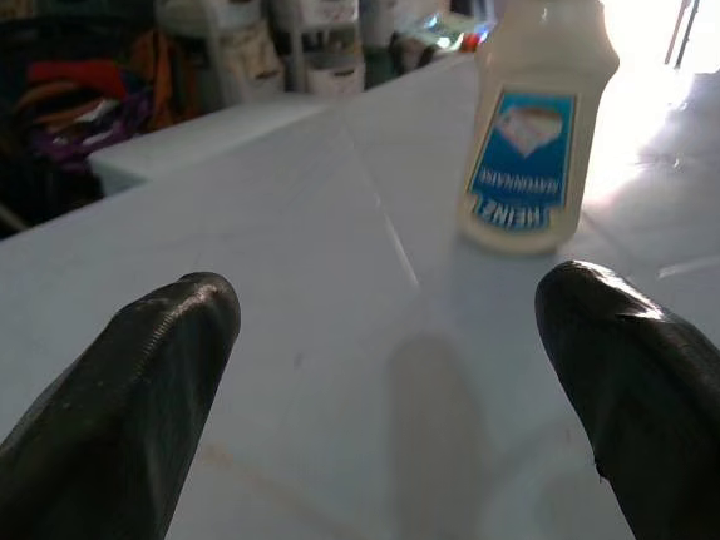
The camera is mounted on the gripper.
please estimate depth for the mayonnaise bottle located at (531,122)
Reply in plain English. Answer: 209 mm.
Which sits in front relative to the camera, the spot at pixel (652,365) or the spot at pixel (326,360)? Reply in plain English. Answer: The spot at pixel (652,365) is the nearer one.
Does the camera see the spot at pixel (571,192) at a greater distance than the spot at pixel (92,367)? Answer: yes
